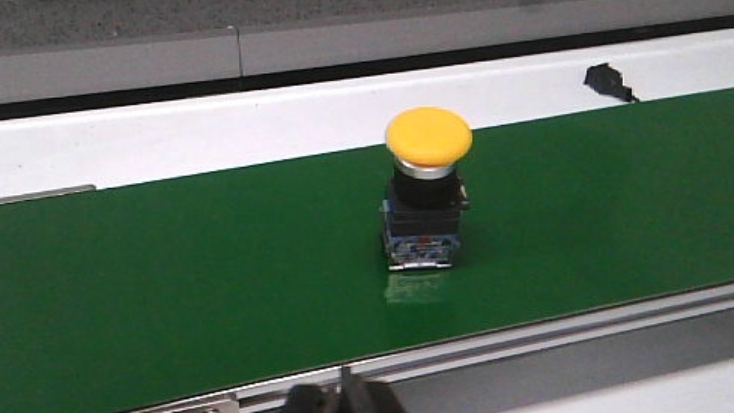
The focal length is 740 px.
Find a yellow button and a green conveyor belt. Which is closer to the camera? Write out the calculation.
Yellow button: at (429, 137), depth ≈ 31.4 cm
Green conveyor belt: at (87, 304), depth ≈ 34.9 cm
Compare the depths: 31.4 < 34.9
Closer: yellow button
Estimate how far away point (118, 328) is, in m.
0.339
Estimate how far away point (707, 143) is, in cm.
43.6
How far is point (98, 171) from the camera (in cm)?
52.1
